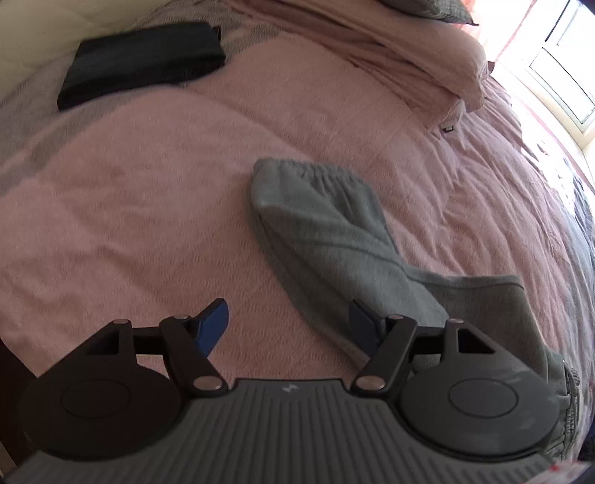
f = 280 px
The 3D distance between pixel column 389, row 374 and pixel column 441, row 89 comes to 58.8 cm.
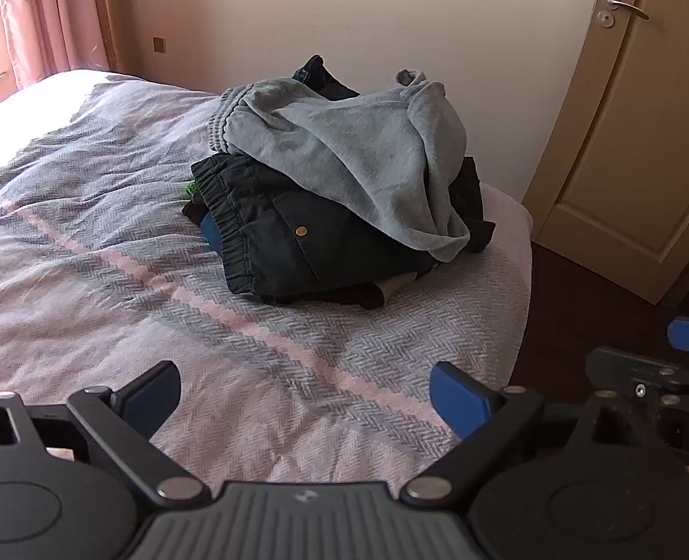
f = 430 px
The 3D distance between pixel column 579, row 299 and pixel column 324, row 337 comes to 130.9 cm.
